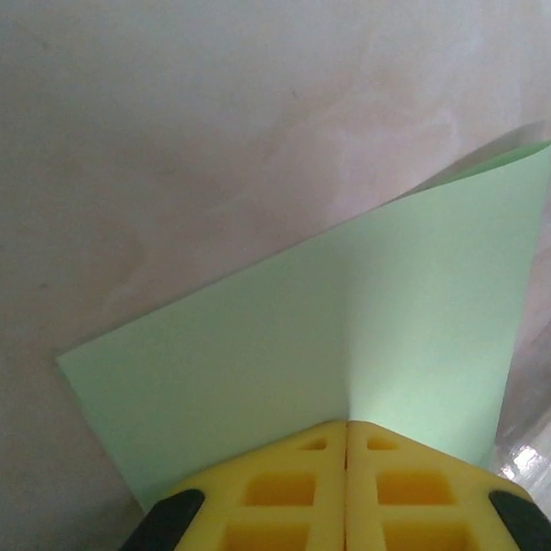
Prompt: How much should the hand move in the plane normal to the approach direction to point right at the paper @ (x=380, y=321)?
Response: Right 7 mm / up 27 mm.

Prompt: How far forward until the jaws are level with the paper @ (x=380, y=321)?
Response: 5 mm.

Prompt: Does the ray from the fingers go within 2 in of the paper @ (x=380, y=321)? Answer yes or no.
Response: Yes.

